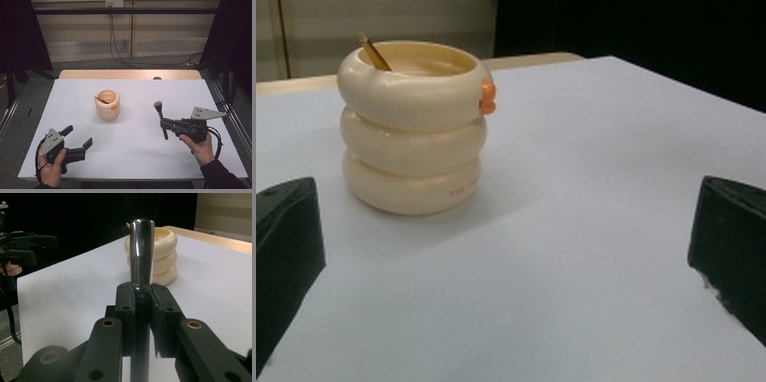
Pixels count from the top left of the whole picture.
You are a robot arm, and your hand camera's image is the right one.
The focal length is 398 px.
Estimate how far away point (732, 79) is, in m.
1.06
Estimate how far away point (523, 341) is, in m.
0.20
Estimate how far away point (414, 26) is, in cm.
171.7
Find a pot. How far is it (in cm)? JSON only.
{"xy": [414, 127], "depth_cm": 23.6}
